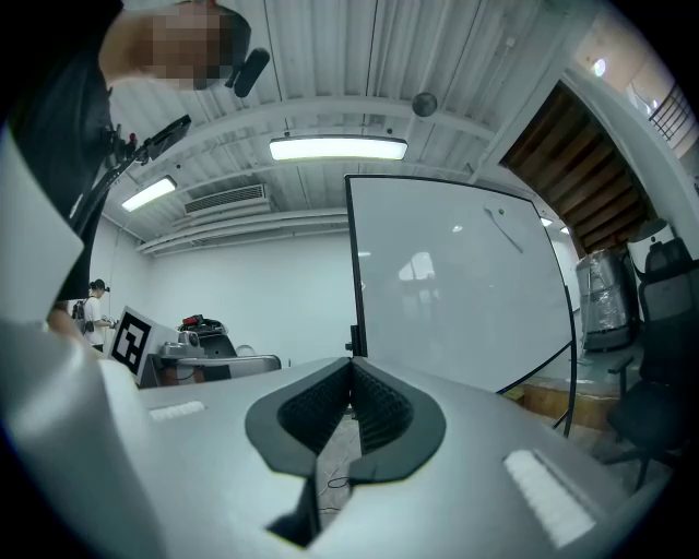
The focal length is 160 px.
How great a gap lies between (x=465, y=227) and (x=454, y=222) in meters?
0.05

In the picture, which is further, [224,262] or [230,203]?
[224,262]

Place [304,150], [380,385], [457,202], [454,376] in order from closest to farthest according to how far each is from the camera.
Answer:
[380,385], [454,376], [457,202], [304,150]

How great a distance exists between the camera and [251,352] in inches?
66.68

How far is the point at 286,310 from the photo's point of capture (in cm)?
228.2

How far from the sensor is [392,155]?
1.26 m

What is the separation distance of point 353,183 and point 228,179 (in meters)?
2.06

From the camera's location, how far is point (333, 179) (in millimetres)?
1927

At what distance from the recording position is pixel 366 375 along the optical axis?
94mm

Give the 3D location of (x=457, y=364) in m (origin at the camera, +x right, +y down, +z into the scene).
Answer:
(0.336, 0.277, 0.435)

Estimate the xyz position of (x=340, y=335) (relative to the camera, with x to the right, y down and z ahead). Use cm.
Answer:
(-15.8, 83.2, 225.1)

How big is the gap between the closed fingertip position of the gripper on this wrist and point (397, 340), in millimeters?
390

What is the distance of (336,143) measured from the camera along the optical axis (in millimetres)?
1139

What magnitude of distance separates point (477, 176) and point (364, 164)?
1.39 m

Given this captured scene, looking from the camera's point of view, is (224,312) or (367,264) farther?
(224,312)

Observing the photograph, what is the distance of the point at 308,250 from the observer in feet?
8.32

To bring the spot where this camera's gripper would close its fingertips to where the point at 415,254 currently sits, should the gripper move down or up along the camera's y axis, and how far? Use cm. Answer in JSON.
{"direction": "up", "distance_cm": 12.7}

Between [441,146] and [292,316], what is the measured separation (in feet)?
9.46

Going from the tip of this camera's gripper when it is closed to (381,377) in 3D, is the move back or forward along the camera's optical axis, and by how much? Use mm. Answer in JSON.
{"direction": "back", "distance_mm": 24}

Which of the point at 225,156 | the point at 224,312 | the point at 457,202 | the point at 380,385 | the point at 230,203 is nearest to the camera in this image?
the point at 380,385

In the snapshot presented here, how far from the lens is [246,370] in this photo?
131 mm

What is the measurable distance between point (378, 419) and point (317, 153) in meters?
1.64

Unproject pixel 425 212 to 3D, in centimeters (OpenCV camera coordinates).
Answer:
(28.5, -24.9, 57.9)

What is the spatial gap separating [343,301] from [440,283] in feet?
6.39

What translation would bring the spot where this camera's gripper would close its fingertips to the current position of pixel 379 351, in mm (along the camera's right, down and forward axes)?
(86, 154, 328)

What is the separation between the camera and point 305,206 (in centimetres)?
236.3

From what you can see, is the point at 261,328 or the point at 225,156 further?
the point at 261,328
